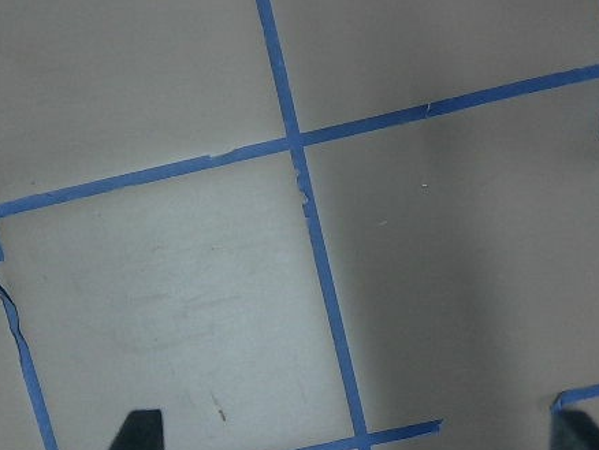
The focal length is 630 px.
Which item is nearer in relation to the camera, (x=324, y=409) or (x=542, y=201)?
(x=542, y=201)

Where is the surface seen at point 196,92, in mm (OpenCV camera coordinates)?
(-76, -98, 463)

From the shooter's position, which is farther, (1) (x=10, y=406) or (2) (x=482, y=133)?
(1) (x=10, y=406)

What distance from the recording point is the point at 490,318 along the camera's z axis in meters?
0.486

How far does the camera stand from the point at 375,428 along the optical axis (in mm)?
503

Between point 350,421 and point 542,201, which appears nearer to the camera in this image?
point 542,201

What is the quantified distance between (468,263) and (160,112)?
0.843 ft

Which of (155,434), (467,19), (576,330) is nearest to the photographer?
(155,434)

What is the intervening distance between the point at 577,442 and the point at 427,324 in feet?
1.177

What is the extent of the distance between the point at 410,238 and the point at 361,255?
0.039m

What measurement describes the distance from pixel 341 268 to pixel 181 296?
0.408ft

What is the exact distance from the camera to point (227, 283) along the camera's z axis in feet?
1.598

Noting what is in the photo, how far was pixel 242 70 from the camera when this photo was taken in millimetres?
460

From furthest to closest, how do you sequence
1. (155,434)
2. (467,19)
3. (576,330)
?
(576,330), (467,19), (155,434)

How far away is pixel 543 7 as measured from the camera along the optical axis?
0.447 meters

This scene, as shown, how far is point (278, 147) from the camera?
469 millimetres

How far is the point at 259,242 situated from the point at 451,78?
18.8cm

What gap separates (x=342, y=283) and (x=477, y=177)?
5.09 inches

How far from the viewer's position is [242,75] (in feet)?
1.511

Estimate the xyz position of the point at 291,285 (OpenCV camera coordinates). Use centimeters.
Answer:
(-0.6, 4.6, 48.6)

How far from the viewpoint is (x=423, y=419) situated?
0.501 metres

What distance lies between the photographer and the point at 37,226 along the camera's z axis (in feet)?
1.585

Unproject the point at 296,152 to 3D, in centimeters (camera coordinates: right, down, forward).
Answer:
(-0.3, -5.4, 46.9)
